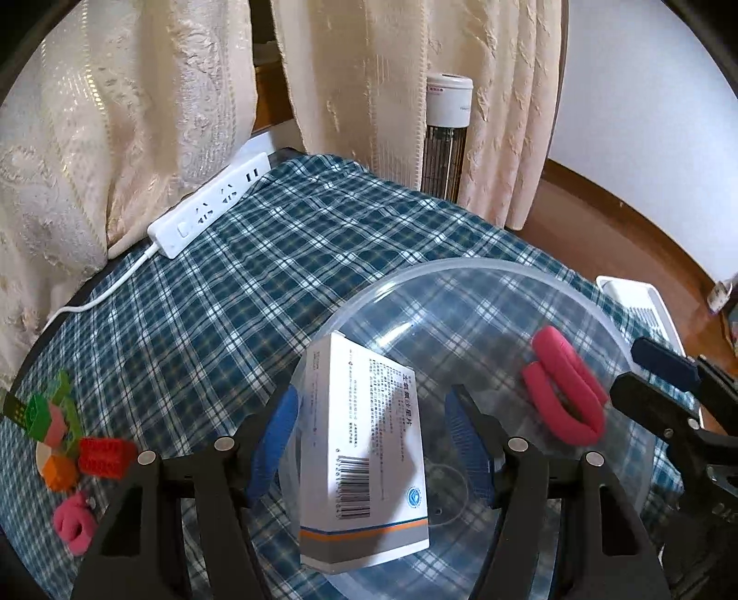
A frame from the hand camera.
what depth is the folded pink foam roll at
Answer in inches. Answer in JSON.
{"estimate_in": 5.4}

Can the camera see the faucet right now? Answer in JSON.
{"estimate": false}

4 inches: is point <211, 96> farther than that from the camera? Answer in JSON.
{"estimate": true}

